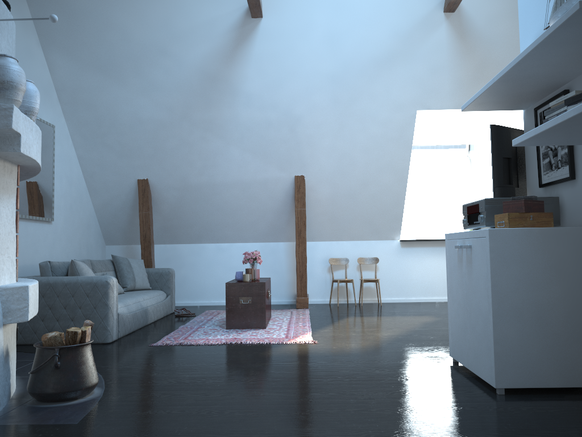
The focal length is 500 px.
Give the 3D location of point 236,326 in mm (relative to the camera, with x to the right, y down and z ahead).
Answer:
(-579, 1143, 5321)

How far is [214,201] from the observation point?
735cm

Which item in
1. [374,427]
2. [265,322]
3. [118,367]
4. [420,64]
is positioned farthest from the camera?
[420,64]

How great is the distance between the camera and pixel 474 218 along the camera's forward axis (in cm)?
342

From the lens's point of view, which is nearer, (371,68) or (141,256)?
(371,68)

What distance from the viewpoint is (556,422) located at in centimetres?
234

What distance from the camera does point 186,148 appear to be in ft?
22.4

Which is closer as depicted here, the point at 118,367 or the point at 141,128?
the point at 118,367

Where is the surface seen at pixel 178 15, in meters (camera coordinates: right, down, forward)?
(-1.29, -2.32, 5.78)

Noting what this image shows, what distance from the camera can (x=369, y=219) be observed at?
7539 millimetres

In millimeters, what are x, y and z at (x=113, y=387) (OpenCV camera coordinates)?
(-1088, 1036, 3088)

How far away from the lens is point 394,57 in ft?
19.9

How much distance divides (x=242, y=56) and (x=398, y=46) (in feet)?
6.12

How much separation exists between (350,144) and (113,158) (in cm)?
325

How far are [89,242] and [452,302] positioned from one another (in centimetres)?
549

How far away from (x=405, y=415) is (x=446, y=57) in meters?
4.80

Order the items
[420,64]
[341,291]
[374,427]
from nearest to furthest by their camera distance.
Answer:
1. [374,427]
2. [420,64]
3. [341,291]

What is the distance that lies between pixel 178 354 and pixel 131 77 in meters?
3.72

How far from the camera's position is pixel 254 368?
353 cm

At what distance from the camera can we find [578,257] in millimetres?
2824

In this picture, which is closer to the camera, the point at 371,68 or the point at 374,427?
the point at 374,427

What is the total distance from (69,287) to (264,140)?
10.4 feet

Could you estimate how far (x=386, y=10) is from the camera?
5.74 metres
